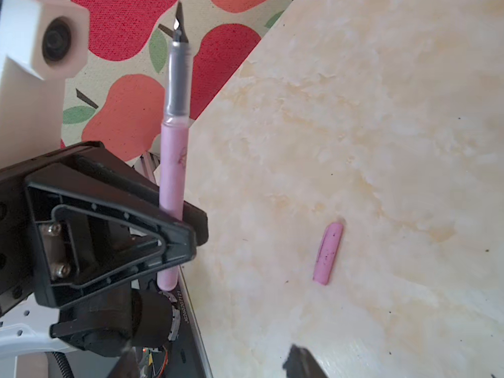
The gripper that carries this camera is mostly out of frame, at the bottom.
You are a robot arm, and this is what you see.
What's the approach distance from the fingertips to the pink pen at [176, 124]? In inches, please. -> The pink pen at [176, 124] is 2.9 in ahead.
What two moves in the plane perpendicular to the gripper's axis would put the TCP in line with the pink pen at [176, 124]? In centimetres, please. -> The in-plane displacement from the gripper axis to the pink pen at [176, 124] amounts to 1.3 cm left and 4.2 cm up.
